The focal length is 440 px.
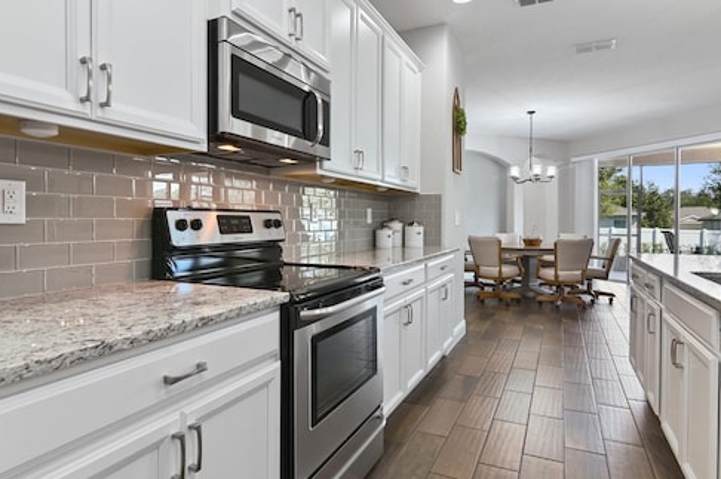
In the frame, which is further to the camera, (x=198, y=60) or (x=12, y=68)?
(x=198, y=60)

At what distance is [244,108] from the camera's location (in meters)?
1.56

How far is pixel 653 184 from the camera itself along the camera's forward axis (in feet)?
24.2

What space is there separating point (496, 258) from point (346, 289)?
452cm

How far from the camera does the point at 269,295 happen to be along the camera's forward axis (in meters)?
1.30

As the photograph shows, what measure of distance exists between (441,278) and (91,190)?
230cm

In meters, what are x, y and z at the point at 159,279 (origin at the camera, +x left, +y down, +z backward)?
(0.74, 0.15, -1.62)

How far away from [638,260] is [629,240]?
5.92 metres

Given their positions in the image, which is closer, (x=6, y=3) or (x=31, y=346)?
(x=31, y=346)

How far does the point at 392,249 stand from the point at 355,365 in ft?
4.93

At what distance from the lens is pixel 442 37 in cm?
358

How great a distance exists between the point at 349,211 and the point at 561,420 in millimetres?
1835

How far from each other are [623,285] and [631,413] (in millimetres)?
5637

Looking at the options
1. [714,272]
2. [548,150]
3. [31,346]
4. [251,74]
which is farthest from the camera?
[548,150]

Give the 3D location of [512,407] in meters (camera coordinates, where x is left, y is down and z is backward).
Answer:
(-0.90, 0.99, -2.64)

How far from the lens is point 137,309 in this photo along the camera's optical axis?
110 cm

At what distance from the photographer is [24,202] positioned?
1.24 metres

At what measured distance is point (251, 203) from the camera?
2168mm

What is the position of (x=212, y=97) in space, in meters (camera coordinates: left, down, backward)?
(0.51, -0.49, -1.49)

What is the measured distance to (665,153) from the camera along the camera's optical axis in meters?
7.19

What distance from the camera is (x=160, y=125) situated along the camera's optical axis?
1304mm

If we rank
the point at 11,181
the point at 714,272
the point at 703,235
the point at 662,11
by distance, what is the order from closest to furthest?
the point at 11,181, the point at 714,272, the point at 662,11, the point at 703,235

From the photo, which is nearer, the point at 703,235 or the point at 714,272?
the point at 714,272
